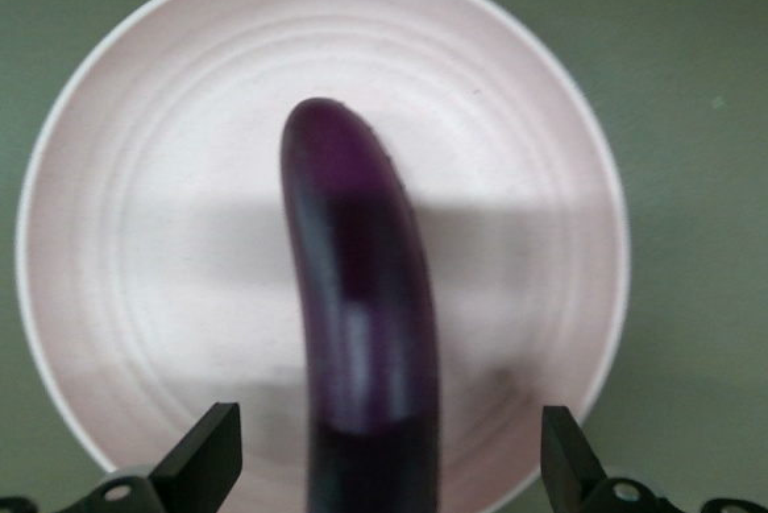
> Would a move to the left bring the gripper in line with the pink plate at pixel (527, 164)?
Nope
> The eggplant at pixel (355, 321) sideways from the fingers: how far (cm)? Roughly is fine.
1 cm left
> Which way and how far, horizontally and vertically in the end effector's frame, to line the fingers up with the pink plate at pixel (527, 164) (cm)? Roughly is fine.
5 cm right, 8 cm up
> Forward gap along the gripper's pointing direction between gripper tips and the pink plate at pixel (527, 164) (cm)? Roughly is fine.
2 cm
